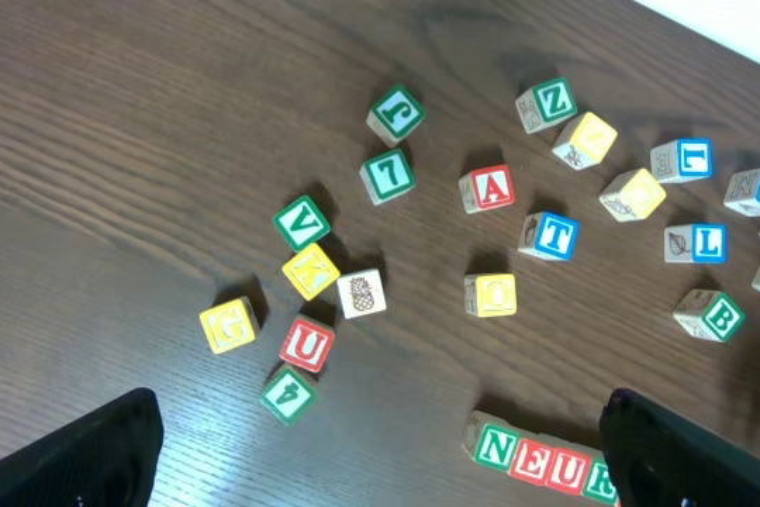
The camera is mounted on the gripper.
Q1. Is the breadth of the yellow cube near column 310, row 269 smaller than 6.6 centimetres?
A1. yes

Q2. Looking at the yellow-topped cube near column 589, row 135, how wide is it? Give it in centimeters. A rough figure will do. Don't use digits.
A2. four centimetres

Q3. Confirm or deny: the yellow-faced cube near column 491, row 302 is wider than 2 centimetres.
A3. yes

Q4. How far from the camera would you say the yellow-topped cube near column 589, row 135 is? Give it in centimeters. A rough figure will do. Don't use digits.
A4. thirty-five centimetres

